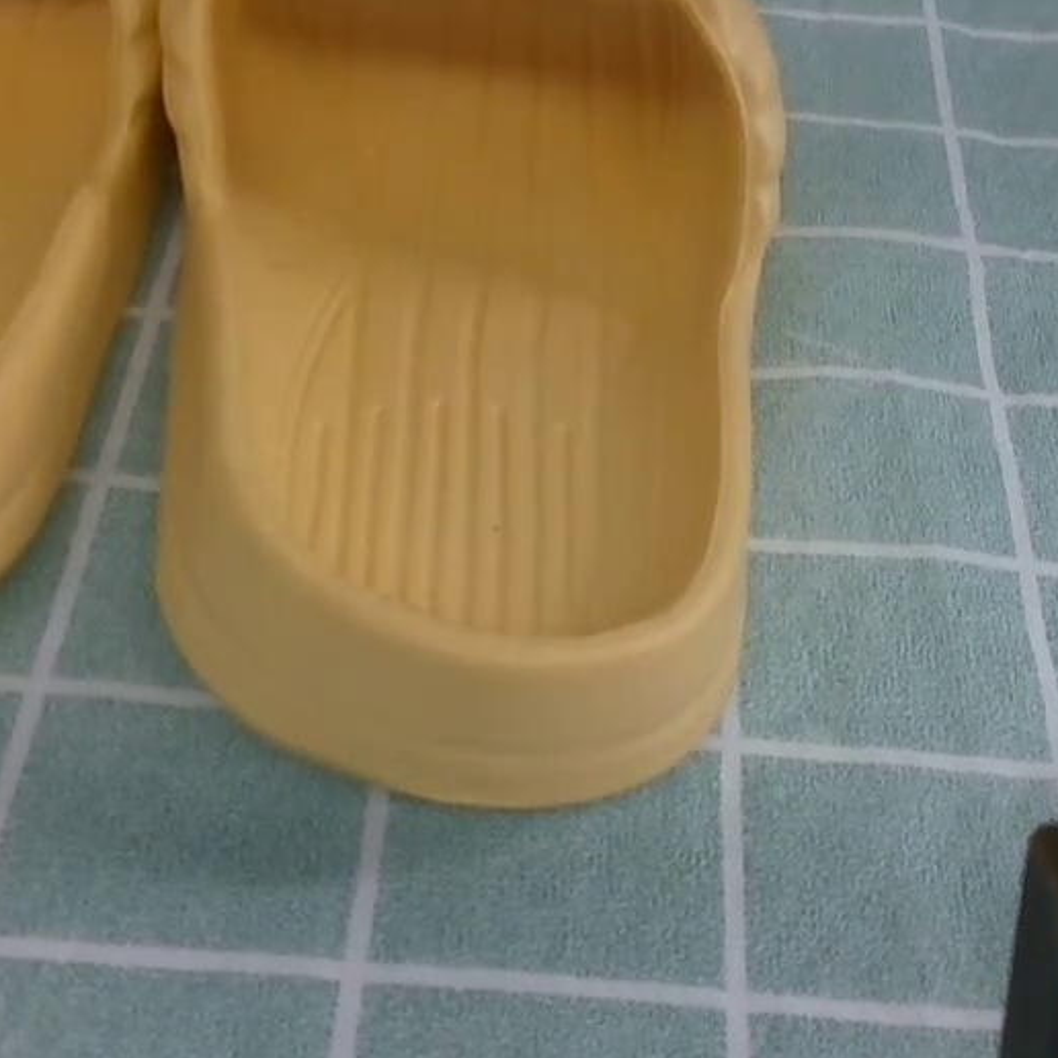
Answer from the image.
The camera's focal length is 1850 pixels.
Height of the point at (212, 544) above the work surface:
2.8 centimeters
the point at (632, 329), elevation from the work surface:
1.8 centimeters
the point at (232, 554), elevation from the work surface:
3.1 centimeters
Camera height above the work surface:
20.5 centimeters
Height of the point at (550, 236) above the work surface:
1.7 centimeters
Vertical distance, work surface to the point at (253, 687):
1.6 centimeters
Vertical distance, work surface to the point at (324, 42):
2.2 centimeters
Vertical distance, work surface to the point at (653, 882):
0.0 centimeters
